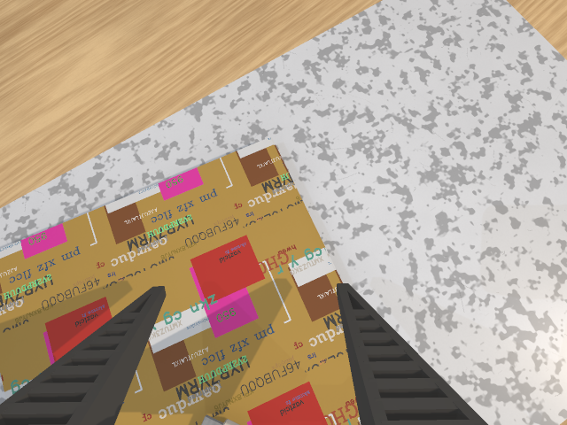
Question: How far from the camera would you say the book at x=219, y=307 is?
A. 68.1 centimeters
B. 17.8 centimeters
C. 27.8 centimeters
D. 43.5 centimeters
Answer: B

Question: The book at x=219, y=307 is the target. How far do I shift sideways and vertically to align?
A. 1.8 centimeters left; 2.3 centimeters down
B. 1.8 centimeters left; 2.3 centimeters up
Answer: A

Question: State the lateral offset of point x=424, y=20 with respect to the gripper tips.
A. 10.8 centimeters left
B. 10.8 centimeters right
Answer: B

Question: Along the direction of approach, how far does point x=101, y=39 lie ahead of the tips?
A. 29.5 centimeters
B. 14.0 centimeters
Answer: B

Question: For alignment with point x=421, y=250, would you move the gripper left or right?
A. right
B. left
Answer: A

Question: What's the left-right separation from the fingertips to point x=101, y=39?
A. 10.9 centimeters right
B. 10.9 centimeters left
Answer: B

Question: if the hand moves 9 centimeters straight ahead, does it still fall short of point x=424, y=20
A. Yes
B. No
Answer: A

